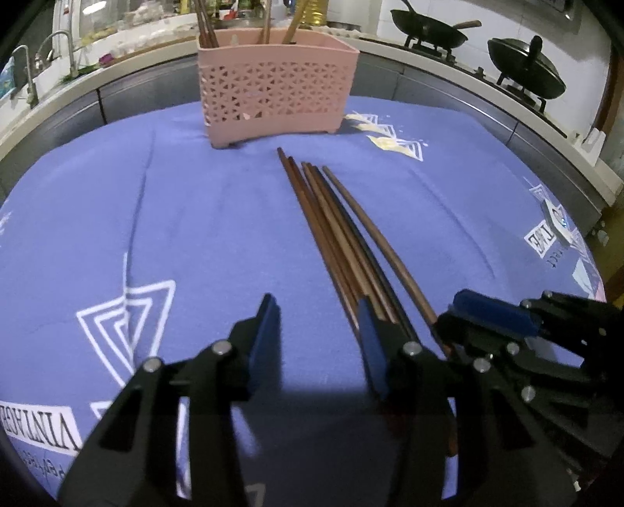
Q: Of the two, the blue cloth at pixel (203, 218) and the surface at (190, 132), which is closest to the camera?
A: the blue cloth at pixel (203, 218)
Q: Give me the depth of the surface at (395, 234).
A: 0.174 m
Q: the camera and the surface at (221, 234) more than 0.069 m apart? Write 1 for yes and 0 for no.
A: 1
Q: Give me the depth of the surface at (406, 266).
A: 0.158 m
